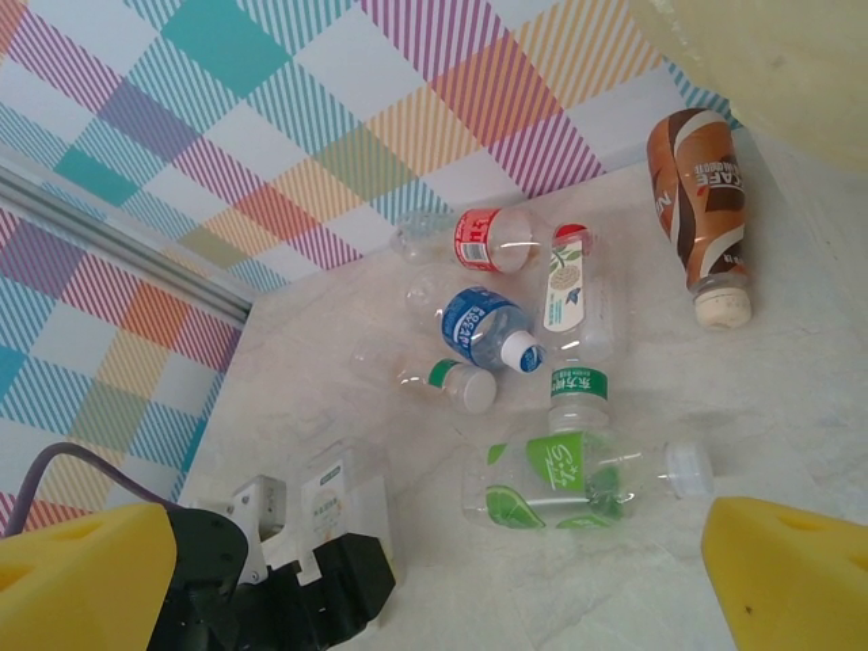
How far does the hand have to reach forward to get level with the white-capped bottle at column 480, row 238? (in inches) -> 16.3 in
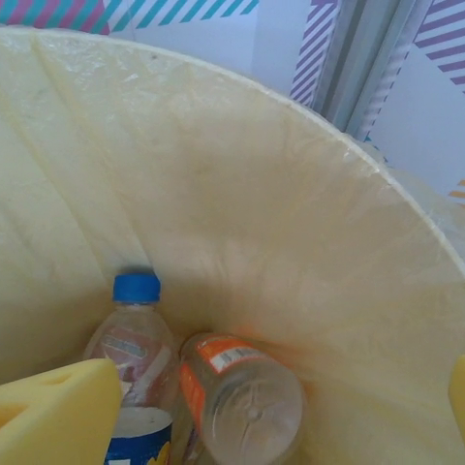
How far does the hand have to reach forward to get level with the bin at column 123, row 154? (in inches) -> 4.0 in
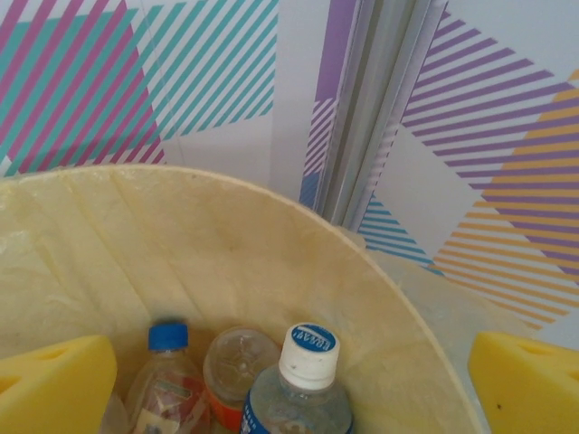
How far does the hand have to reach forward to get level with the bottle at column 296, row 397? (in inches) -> 2.3 in
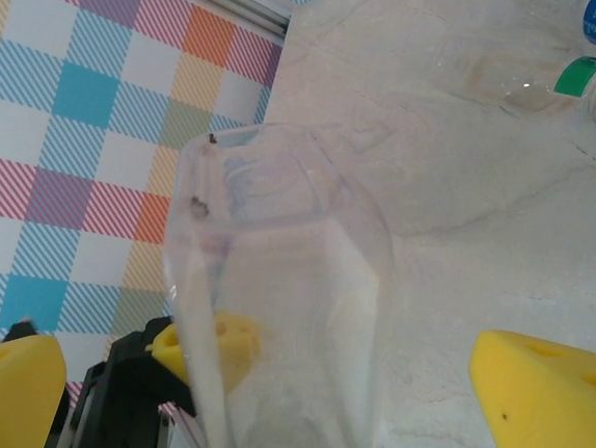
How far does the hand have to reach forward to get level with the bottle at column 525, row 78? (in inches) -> 11.4 in
